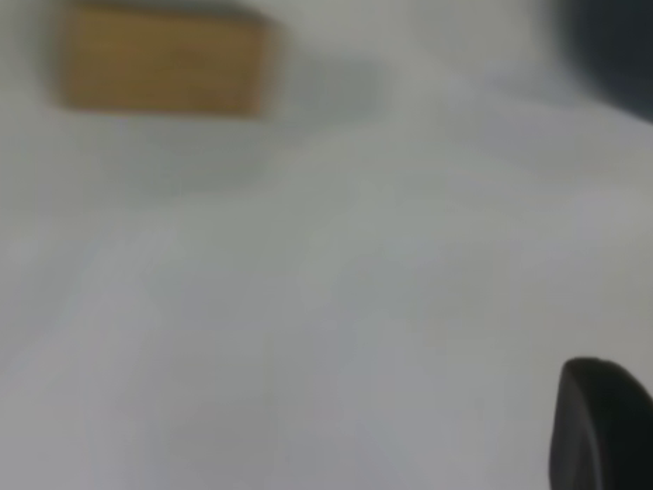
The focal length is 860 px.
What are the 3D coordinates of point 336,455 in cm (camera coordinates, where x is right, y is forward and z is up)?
(0.4, 34.9, -8.5)

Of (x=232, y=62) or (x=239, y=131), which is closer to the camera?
(x=232, y=62)

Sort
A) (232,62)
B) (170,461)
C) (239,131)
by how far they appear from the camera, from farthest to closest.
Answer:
(170,461), (239,131), (232,62)

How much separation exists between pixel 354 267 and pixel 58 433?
4.79 inches

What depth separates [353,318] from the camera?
329 mm

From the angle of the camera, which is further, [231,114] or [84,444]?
[84,444]

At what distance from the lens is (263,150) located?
29.6 cm

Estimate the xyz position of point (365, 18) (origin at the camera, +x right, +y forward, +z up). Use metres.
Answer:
(0.013, 0.291, 0.077)

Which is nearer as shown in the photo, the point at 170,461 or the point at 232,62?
the point at 232,62

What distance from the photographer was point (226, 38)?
0.246m

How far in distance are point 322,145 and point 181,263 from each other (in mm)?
64

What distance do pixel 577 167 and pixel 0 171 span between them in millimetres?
211

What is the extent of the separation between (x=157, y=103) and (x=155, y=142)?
3.7 cm

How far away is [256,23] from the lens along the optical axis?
0.841 feet

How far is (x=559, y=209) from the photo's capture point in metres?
0.341

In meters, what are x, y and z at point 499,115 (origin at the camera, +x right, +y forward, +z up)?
(0.064, 0.319, 0.048)

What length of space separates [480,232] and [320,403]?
92mm

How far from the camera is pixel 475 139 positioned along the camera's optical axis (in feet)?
1.048

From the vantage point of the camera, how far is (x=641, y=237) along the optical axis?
1.177ft

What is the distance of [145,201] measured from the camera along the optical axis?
28.9 cm

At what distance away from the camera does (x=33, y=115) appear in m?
0.269

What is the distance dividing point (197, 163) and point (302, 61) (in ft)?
0.163

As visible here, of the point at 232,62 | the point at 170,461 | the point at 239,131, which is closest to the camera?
the point at 232,62
